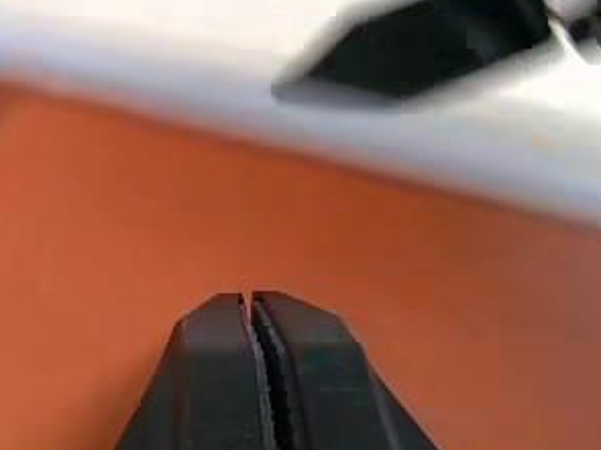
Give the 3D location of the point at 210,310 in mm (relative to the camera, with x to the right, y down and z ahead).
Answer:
(-10, 9, 85)

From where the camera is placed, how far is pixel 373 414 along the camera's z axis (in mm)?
70

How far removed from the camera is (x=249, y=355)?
7.6 centimetres

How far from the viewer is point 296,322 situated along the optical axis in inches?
3.24

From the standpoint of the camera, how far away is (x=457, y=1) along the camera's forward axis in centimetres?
16.8

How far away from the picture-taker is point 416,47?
16.3 cm

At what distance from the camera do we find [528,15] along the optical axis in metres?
0.17

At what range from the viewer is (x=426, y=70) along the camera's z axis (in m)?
0.16

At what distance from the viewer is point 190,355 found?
0.243ft

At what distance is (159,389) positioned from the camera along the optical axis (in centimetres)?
7.2
